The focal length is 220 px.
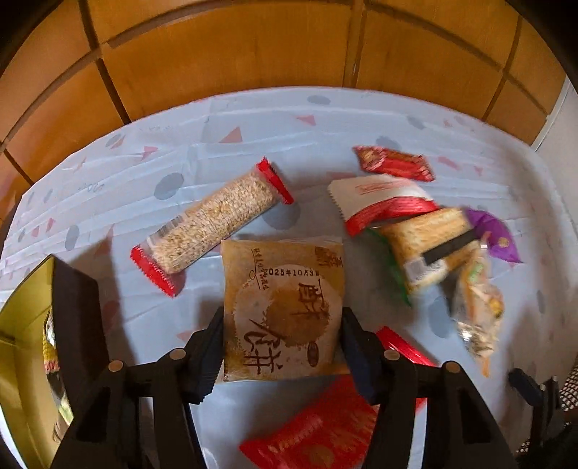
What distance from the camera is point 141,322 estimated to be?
0.12m

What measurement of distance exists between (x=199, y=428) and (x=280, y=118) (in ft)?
0.93

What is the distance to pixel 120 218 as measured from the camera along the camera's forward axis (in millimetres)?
162

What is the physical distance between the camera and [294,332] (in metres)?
0.10

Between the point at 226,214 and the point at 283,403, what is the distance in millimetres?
119

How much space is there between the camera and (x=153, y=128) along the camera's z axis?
0.731 ft

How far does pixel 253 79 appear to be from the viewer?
259 millimetres

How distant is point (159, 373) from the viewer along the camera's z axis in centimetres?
6.0

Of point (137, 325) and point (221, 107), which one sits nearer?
point (137, 325)

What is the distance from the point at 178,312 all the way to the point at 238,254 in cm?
5.8

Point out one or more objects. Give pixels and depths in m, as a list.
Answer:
- patterned tablecloth (151,318): 0.127 m
- white-and-red packet (379,201): 0.142 m
- oat bar (213,224): 0.132 m
- cracker pack (426,245): 0.126 m
- brown pastry packet (282,288): 0.106 m
- small red packet (393,164): 0.164 m

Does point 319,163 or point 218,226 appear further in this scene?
point 319,163

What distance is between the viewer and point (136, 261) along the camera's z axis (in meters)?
0.13

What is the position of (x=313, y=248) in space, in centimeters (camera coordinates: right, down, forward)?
(1.6, -0.2, 12.1)

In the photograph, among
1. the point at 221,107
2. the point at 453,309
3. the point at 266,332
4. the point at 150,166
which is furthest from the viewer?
the point at 221,107

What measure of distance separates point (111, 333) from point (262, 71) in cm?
36.6

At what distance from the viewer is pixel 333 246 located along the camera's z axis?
124mm

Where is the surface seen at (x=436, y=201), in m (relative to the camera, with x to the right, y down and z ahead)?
(0.141, -0.047, 0.168)
